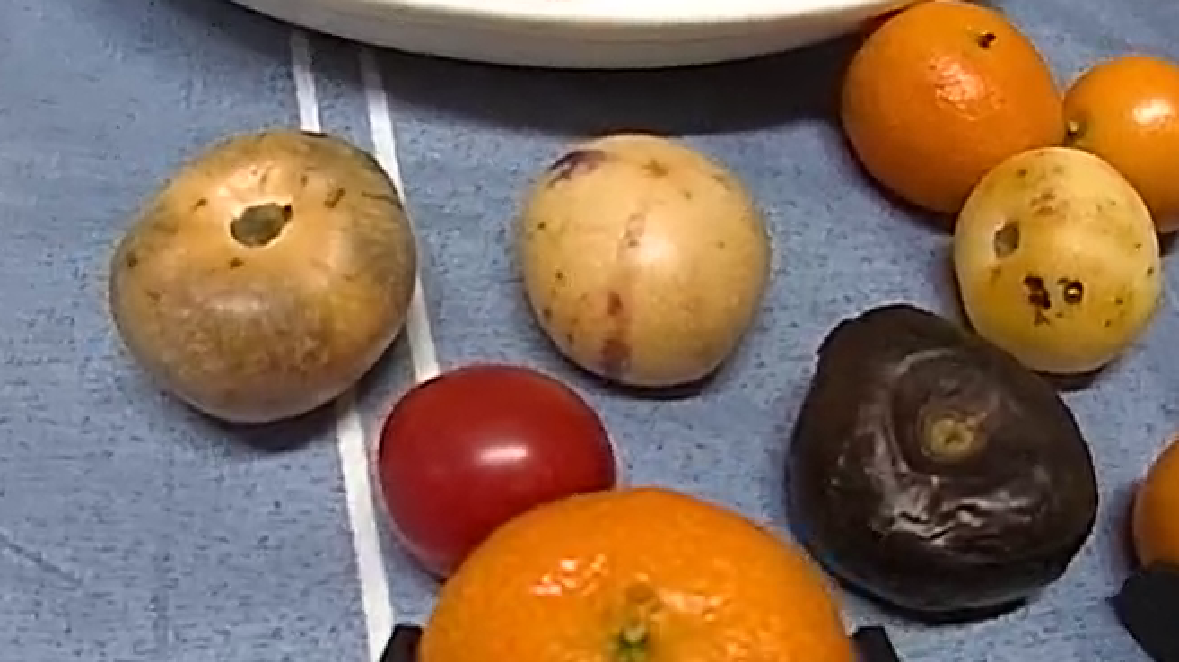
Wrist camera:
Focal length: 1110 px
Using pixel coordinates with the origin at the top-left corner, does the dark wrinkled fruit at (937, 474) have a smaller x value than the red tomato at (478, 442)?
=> no
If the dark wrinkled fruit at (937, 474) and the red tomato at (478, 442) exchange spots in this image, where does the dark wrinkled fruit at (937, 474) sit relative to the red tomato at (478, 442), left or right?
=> left
